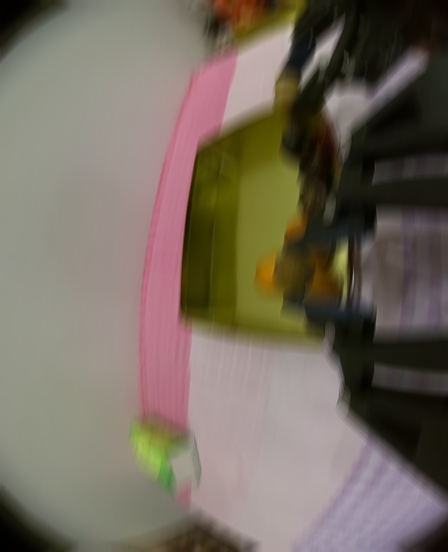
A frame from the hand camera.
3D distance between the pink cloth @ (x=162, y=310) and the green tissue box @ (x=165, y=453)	10 inches
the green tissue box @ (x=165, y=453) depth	9 inches
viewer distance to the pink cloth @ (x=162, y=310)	13 inches
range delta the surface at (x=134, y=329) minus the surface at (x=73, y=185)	4 inches
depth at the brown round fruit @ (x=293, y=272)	4 inches
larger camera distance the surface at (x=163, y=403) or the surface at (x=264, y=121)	the surface at (x=163, y=403)
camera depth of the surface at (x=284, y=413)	7 inches
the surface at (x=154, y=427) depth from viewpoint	12 inches
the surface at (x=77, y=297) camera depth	11 inches
